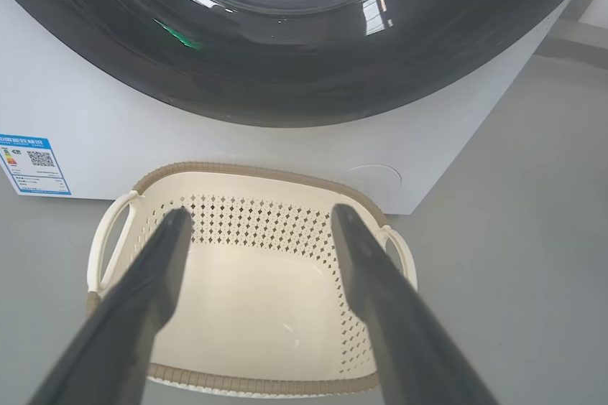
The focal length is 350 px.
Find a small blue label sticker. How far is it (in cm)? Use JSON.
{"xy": [27, 155], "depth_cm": 41.0}
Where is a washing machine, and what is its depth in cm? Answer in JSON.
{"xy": [302, 38], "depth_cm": 30.0}
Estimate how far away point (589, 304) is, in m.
0.497
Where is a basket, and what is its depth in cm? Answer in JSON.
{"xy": [263, 336], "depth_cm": 40.2}
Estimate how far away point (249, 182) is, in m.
0.414
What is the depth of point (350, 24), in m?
0.296
